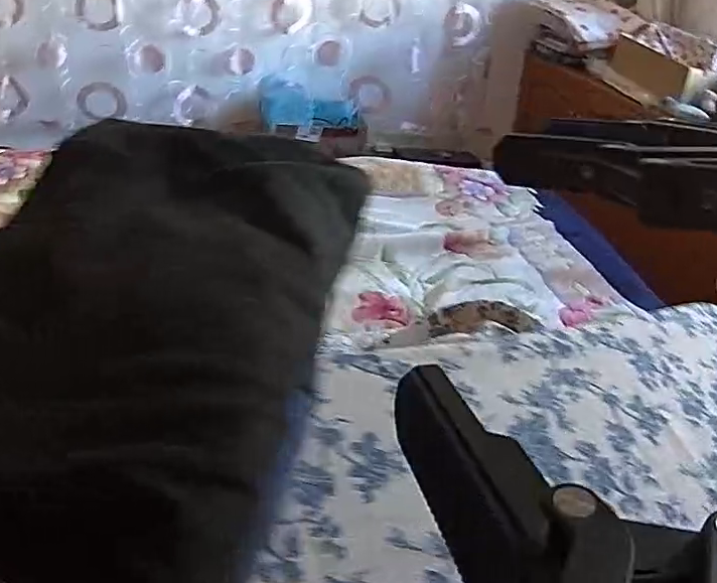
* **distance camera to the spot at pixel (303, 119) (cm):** 188
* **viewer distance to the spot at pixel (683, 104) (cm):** 162
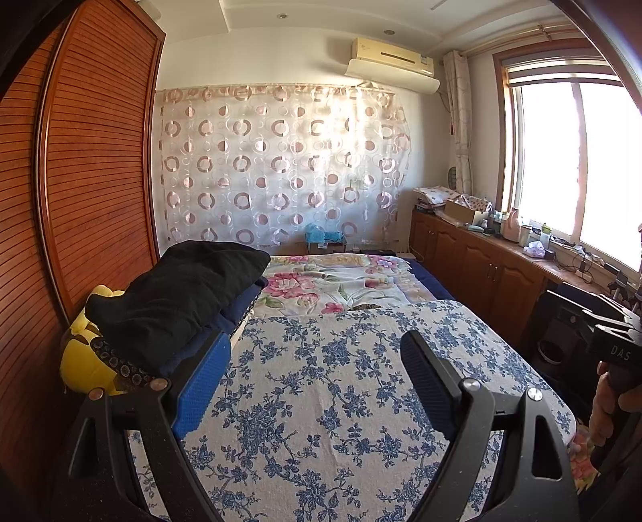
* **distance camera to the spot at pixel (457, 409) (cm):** 6
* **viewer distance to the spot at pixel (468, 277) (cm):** 150
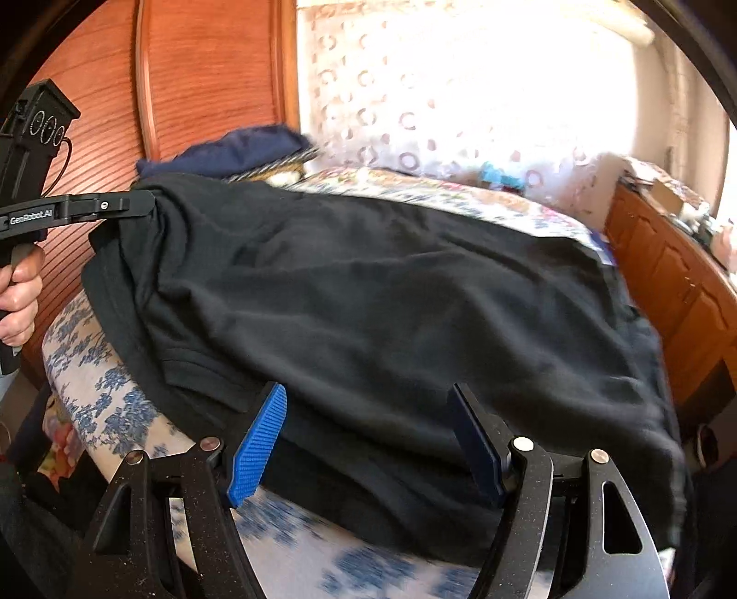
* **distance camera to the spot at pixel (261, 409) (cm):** 9
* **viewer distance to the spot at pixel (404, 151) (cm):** 178
